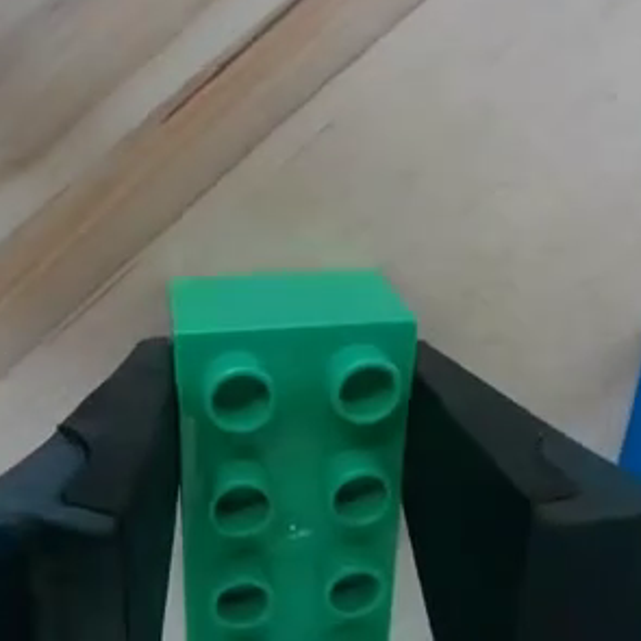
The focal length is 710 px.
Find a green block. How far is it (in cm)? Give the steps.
Position in the image: (292, 340)
Edge pixels: (183, 462), (400, 454)
Span in the image = √((400 − 183)² + (462 − 454)²) = 217 px
Real span ≈ 2.9 cm
Depth = focal length × real span / span in the image = 710 × 2.9 / 217 = 9.5 cm
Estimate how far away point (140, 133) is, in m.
0.10
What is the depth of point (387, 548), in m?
0.10
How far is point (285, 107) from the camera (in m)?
0.10
